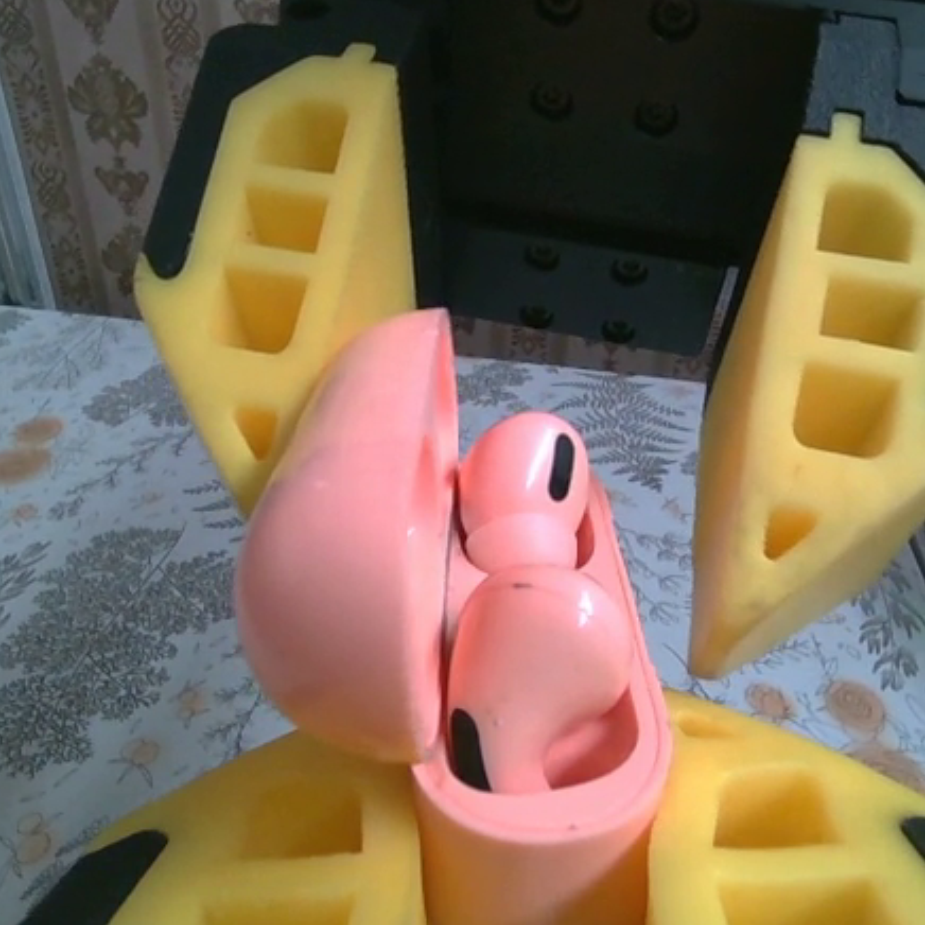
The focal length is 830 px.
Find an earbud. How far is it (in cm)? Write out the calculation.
Position in the image: (544, 646)
Edge pixels: (448, 679), (629, 679)
Size in pixels = 629 - 448 = 181 px
True size: about 1.4 cm
Depth = focal length * true size / size in pixels = 830 * 1.4 / 181 = 6.4 cm
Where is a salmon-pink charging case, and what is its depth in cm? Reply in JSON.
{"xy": [355, 578], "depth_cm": 5.4}
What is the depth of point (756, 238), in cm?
13.1
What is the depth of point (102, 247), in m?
0.729
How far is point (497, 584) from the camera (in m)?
0.067
